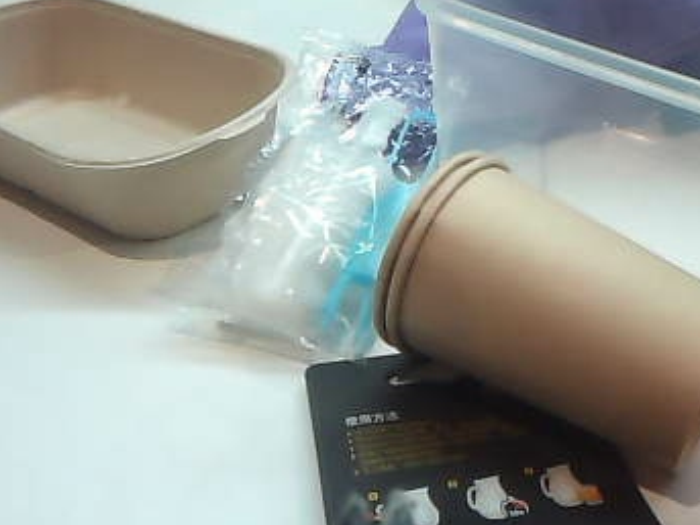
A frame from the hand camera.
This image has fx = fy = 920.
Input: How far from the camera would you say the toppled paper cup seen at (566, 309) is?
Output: Roughly 0.262 m
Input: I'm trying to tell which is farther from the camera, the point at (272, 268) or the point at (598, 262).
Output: The point at (272, 268)
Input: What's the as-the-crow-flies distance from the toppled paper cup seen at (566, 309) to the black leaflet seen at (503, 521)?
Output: Roughly 0.061 m
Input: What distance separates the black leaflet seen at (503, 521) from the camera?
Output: Roughly 0.263 m
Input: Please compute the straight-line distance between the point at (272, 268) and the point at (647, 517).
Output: Roughly 0.148 m
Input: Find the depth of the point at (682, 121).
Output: Roughly 0.265 m
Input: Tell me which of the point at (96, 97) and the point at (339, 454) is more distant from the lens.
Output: The point at (96, 97)
